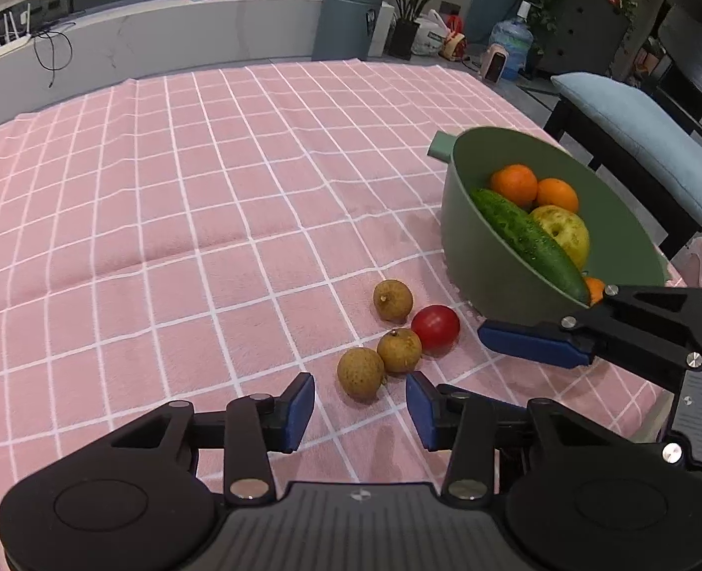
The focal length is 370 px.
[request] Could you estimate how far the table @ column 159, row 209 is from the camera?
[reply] Around 261 millimeters.
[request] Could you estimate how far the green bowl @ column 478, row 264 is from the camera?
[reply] Around 212 millimeters.
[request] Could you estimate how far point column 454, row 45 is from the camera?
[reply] Around 1901 millimeters.
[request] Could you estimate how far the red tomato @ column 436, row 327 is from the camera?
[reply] Around 221 millimeters.
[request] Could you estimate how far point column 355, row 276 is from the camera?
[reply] Around 258 millimeters.
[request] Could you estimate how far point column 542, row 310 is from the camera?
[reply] Around 191 millimeters.
